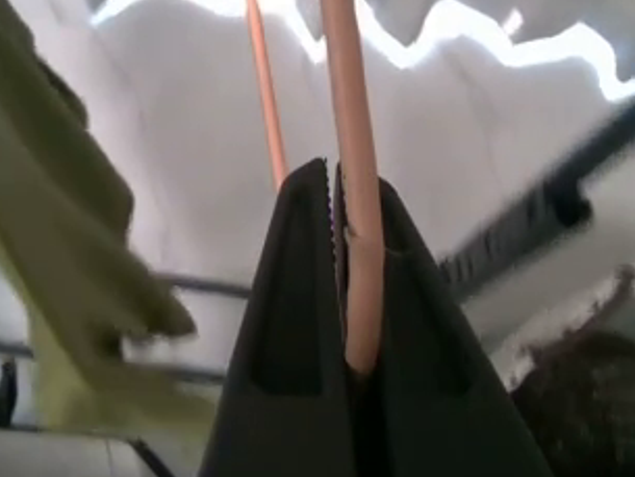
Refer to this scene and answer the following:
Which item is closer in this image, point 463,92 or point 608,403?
point 608,403

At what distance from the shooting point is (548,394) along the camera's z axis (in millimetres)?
1111

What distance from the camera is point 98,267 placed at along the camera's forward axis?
45.4cm

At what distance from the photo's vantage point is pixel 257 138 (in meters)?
1.21

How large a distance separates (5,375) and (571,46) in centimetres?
117.3

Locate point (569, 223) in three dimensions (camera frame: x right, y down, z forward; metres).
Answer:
(0.157, -0.010, 0.428)

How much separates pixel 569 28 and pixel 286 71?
21.68 inches

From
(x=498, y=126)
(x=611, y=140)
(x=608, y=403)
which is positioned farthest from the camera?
(x=498, y=126)

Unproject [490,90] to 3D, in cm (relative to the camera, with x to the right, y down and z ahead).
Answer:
(33.6, -28.9, 131.4)

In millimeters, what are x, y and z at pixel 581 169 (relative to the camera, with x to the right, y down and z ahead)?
(157, -41, 406)

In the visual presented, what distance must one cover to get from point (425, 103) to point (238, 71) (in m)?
0.36

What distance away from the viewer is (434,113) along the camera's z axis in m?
1.29

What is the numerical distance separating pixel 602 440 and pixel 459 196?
464mm

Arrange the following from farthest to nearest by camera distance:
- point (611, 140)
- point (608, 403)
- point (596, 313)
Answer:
point (608, 403), point (596, 313), point (611, 140)

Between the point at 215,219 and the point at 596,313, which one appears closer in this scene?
the point at 596,313

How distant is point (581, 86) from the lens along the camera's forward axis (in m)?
1.35

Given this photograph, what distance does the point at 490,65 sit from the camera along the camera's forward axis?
4.361 feet

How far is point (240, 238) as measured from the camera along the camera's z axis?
116.7 centimetres

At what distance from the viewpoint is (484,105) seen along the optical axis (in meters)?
1.30

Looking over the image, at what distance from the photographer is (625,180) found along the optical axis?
1.29m

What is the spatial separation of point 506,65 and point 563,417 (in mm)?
668

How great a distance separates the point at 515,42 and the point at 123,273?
109.1cm

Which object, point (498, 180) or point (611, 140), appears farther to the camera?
point (498, 180)
